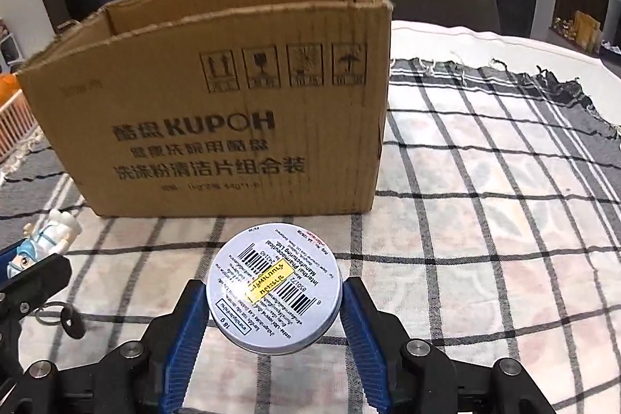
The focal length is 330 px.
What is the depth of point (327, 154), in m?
0.19
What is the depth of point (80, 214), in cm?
27.3
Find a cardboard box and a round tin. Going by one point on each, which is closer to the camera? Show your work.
Cardboard box: pixel (234, 95), depth: about 16.4 cm
Round tin: pixel (275, 278), depth: about 11.2 cm
Comparison: 11.2 < 16.4
Closer to the camera: round tin
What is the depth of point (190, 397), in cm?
16.3
